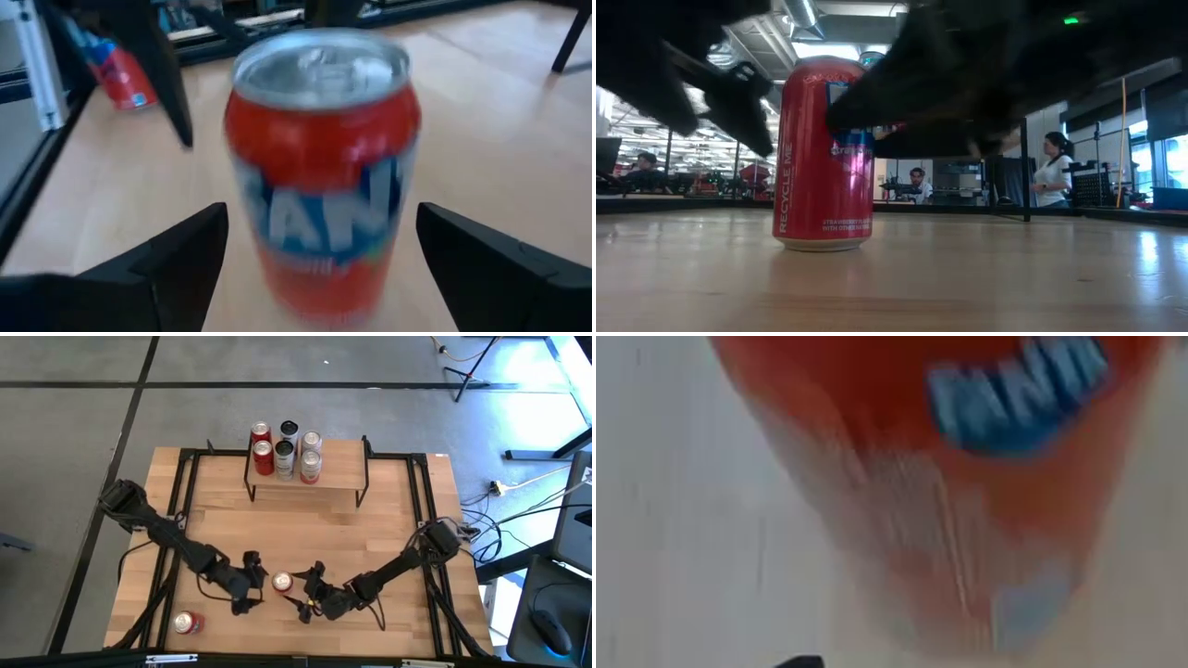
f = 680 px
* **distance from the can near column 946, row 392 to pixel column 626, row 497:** 156 millimetres
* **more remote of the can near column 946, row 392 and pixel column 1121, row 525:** pixel column 1121, row 525
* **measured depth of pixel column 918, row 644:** 178 millimetres
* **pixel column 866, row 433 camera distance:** 82 millimetres
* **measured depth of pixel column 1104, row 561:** 182 millimetres
